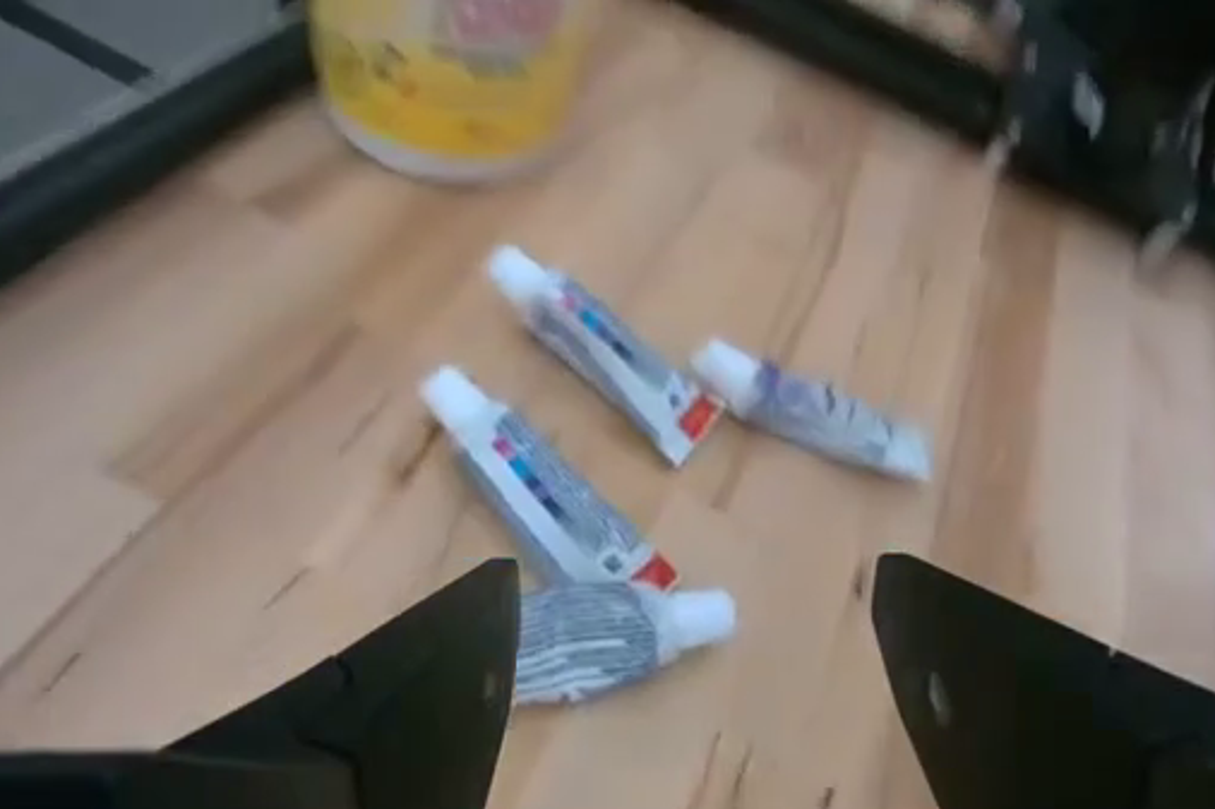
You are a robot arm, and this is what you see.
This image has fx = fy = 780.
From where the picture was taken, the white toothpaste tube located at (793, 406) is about 29.4 centimetres away.
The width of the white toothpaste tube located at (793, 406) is 2.6 centimetres.
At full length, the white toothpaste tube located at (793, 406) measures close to 10.0 centimetres.
